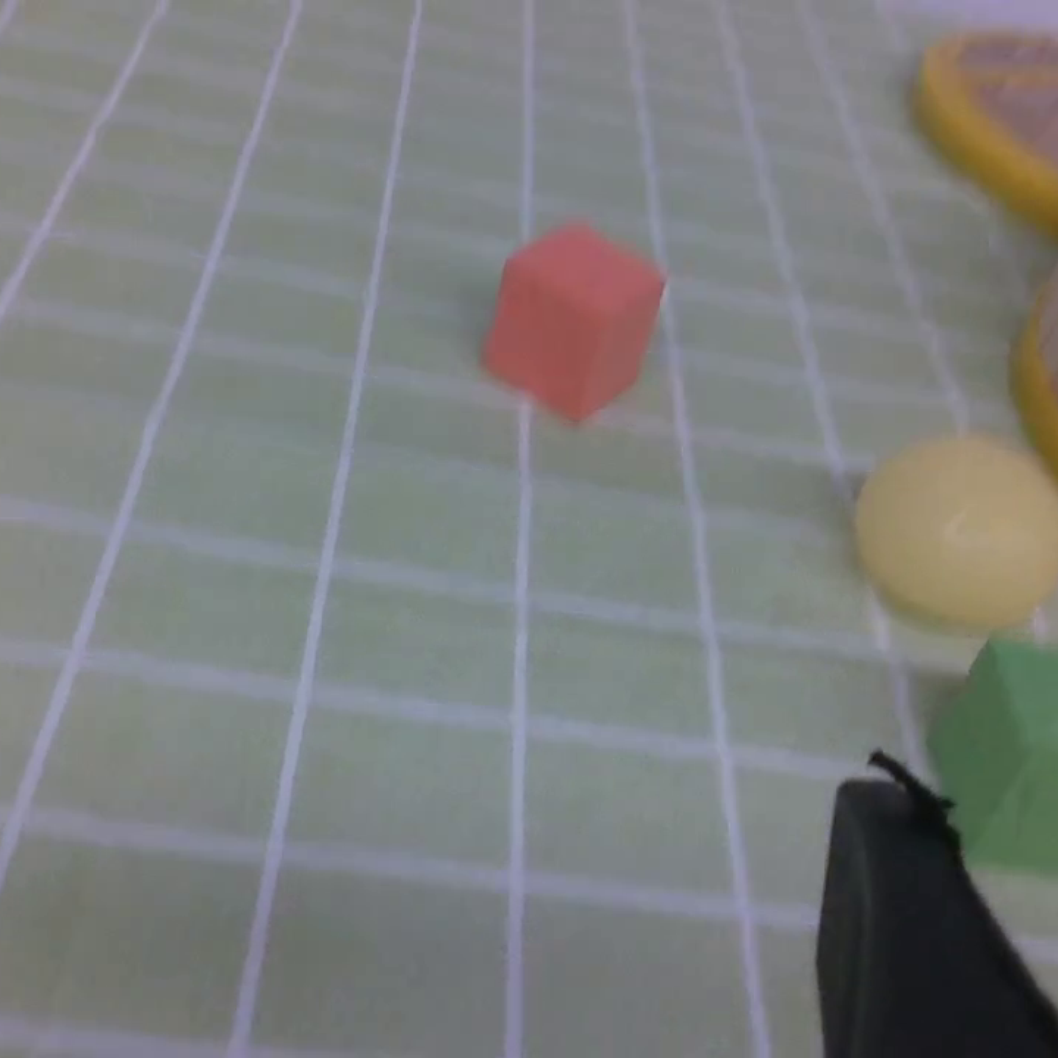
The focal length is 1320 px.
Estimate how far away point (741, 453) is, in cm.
39.3
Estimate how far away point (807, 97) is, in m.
0.611
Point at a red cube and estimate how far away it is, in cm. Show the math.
Location: (581, 291)
Endpoints: (527, 392), (617, 245)
Size in the image = sqrt((617 - 527)**2 + (392 - 245)**2) = 172 px
Actual size ~ 4.9 cm
Distance from the camera = focal length * actual size / size in the image = 1320 * 4.9 / 172 = 37.6 cm
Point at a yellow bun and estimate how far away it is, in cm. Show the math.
Location: (960, 501)
Endpoints: (939, 620), (985, 437)
Size in the image = sqrt((985 - 939)**2 + (620 - 437)**2) = 189 px
Actual size ~ 5.0 cm
Distance from the camera = focal length * actual size / size in the image = 1320 * 5.0 / 189 = 34.9 cm
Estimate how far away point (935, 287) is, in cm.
50.1
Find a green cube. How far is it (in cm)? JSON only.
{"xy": [1051, 754], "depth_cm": 27.8}
